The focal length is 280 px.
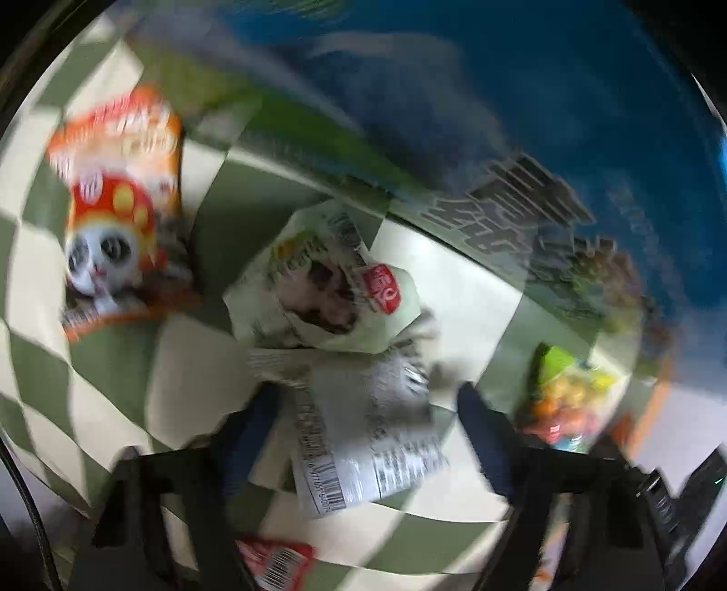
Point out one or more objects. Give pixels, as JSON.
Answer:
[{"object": "red packet", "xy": [273, 559]}, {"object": "blue printed box", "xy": [523, 114]}, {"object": "orange snack bag", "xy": [118, 209]}, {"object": "pale green snack packet", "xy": [326, 292]}]

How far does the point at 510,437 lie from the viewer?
0.234 ft

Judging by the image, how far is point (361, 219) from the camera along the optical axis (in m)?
0.11

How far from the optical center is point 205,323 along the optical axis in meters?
0.10

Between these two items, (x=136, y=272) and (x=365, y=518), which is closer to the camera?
(x=136, y=272)

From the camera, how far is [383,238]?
4.43 inches

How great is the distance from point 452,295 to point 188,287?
116 mm

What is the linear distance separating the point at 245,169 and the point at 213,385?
3.72 inches

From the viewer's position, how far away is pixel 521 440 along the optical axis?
2.69 inches

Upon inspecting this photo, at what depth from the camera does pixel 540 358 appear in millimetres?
134

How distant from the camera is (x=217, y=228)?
10.3 cm

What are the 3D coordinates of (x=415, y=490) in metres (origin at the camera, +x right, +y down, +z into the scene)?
(0.028, 0.105, 0.131)

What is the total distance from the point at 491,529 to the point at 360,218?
23.3 cm

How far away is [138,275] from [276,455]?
4.14 inches

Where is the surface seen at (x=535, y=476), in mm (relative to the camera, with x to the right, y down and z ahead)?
(44, 45, 53)

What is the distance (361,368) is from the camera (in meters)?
0.11

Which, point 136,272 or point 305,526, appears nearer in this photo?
point 136,272
